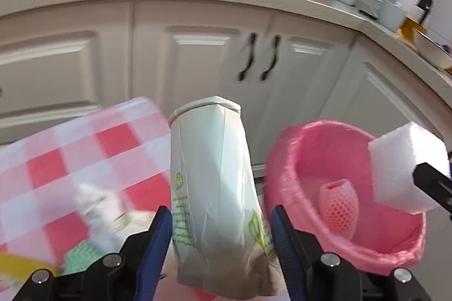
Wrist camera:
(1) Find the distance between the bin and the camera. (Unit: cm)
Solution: about 41.2 cm
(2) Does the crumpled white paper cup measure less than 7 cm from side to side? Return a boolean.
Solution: true
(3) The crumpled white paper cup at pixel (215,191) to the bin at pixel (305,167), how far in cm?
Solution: about 34.3 cm
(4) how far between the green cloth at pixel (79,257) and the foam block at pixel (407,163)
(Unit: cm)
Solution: about 28.3 cm
